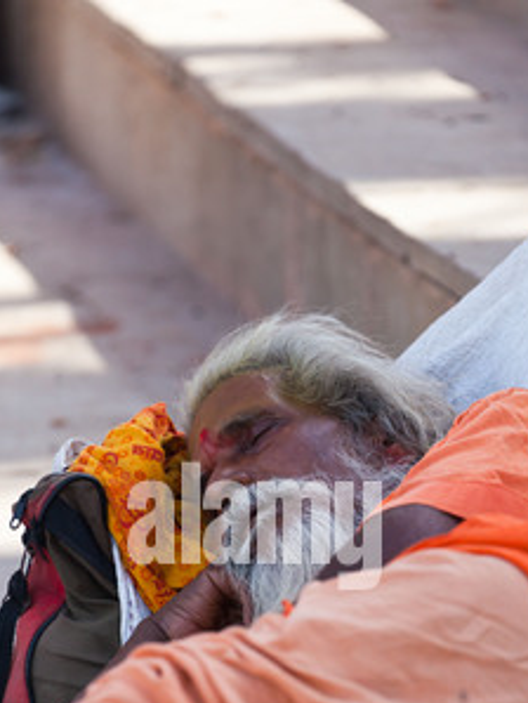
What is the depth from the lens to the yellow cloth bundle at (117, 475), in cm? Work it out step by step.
Edges: (112, 430), (193, 577)
Physical size across the line of sight: about 31.3 cm
Size in the image = sqrt((193 - 112)^2 + (577 - 430)^2) = 168 px
Focal length: about 3640 px
Distance = focal length * physical size / size in the image = 3640 * 31.3 / 168 = 678.2 cm
